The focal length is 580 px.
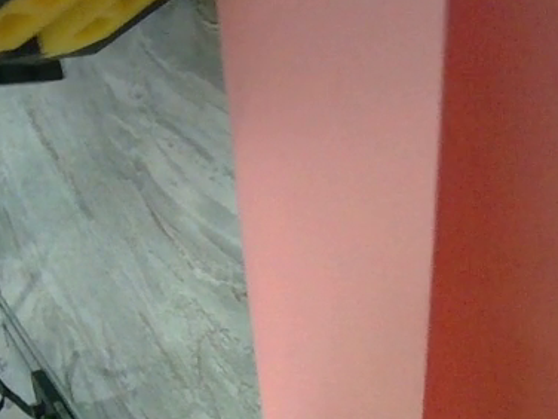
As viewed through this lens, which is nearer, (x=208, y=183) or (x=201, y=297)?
(x=208, y=183)

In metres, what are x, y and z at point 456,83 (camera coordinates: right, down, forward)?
(0.027, -0.019, 0.088)

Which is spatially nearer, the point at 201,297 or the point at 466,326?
the point at 466,326

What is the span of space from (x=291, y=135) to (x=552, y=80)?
5.2cm

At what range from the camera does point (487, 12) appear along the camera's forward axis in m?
0.082

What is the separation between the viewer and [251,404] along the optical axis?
0.576 ft

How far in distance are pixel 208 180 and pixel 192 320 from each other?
0.058 meters

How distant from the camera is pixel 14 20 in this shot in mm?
120

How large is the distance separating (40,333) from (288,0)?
0.459 m

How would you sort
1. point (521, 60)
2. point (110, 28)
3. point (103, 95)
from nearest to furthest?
point (521, 60), point (110, 28), point (103, 95)

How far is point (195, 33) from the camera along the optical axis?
0.163 m

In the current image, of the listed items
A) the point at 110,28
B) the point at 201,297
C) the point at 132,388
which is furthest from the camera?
the point at 132,388

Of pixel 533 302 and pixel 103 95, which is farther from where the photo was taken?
pixel 103 95

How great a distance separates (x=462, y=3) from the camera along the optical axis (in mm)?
85

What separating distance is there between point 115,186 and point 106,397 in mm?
154

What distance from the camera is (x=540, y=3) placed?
0.076 metres

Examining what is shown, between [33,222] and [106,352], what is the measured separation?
5.69 inches

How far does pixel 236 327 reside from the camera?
0.573 ft

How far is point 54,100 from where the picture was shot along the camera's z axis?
30.3 centimetres

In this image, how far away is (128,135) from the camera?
22.2 cm

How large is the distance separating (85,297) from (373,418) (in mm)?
277

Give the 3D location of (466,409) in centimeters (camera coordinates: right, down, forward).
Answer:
(3.3, 3.5, 9.7)

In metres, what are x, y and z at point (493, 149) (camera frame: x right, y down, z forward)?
(0.032, -0.009, 0.085)
